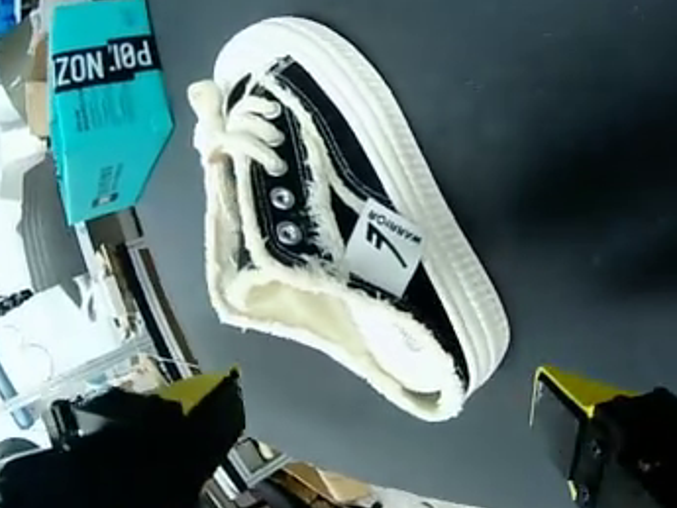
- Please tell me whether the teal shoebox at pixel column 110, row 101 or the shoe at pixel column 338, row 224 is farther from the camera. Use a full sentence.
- Out of the teal shoebox at pixel column 110, row 101 and the shoe at pixel column 338, row 224, the one further from the camera is the teal shoebox.
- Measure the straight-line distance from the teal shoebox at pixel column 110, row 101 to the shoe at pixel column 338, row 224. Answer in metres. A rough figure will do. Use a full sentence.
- The estimated distance from the shoe at pixel column 338, row 224 to the teal shoebox at pixel column 110, row 101 is 0.39 metres.
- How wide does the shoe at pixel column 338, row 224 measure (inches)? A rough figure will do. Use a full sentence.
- For the shoe at pixel column 338, row 224, the width is 5 inches.
